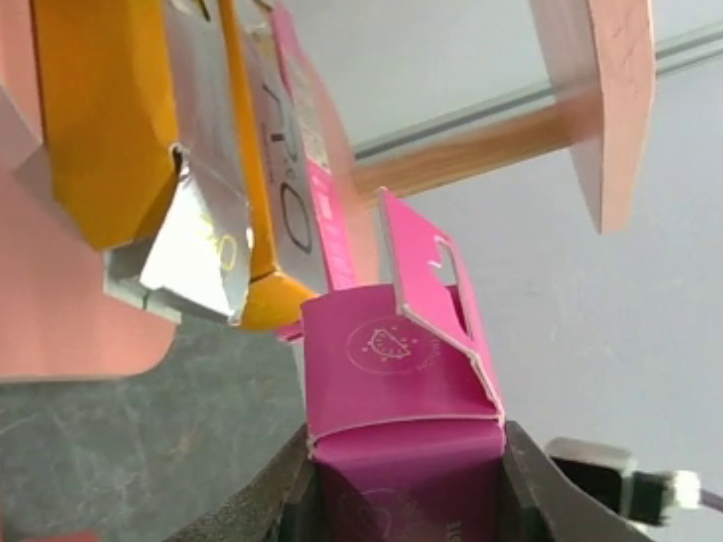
Input: depth from camera for the spot at column 22, row 509
Output: I'd say 17.2 in.
Input: depth from camera for the spot at column 263, row 505
Output: I'd say 3.9 in.
Input: depth from camera for the spot at column 310, row 102
Output: I'd say 15.4 in.
Input: depth from camera for the spot at column 513, row 366
Output: I'd say 33.6 in.
Input: depth from camera for the spot at column 86, row 322
Output: I'd say 19.7 in.
